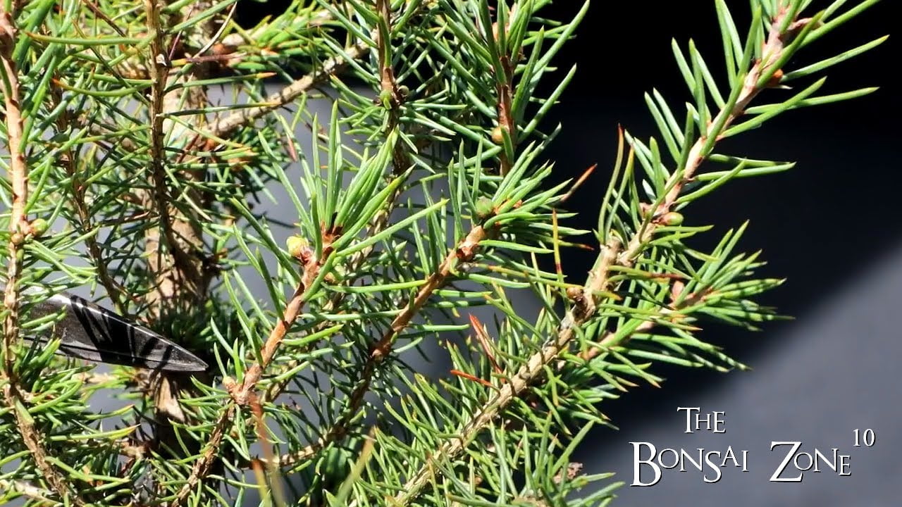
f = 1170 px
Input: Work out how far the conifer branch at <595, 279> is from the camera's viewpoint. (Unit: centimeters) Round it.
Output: 19
